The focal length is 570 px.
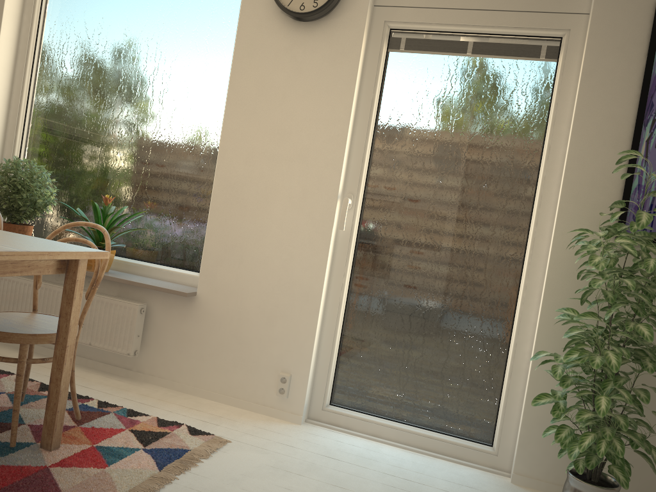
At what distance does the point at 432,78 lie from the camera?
2723mm

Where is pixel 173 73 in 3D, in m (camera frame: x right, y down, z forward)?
(-0.87, -0.95, 3.21)

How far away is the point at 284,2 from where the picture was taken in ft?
9.05

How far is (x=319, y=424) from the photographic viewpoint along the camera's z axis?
2.78 meters

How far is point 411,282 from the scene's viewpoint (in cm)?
273

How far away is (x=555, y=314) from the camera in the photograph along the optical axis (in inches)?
95.7

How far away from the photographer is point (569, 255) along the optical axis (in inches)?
95.2

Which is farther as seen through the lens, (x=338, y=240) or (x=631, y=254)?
(x=338, y=240)

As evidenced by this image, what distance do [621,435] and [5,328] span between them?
224cm

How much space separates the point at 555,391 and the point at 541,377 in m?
0.39

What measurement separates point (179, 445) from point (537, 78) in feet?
7.28

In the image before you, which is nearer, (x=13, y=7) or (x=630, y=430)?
(x=630, y=430)

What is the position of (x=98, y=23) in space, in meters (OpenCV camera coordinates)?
(-1.36, -1.30, 3.37)

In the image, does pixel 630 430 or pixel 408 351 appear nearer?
pixel 630 430

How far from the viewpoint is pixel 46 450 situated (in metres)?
2.07

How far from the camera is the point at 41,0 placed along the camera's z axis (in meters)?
3.49

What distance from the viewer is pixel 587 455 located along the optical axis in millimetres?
1980

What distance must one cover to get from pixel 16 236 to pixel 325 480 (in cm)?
148

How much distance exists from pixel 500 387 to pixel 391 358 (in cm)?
51

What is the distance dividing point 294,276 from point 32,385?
1334mm

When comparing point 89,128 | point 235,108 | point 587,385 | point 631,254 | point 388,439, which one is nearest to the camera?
point 587,385

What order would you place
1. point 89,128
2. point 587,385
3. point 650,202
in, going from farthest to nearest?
point 89,128 > point 650,202 > point 587,385

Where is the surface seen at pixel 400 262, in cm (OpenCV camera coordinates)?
(35, 10, 275)
